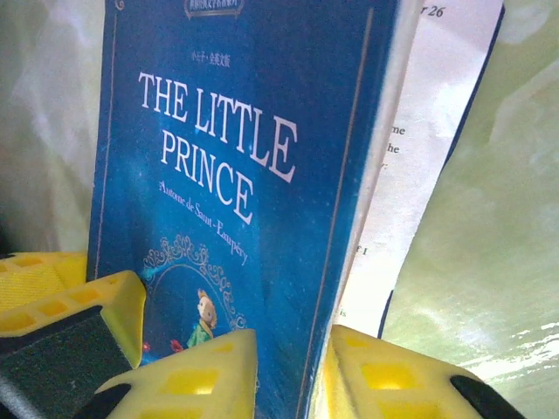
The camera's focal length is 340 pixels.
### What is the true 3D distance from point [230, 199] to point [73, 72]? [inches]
4.7 in

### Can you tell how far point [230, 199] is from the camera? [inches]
4.4 in

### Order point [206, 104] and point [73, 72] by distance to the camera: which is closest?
point [206, 104]

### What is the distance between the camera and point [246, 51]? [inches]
3.9 in

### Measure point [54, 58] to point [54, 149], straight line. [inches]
1.8 in

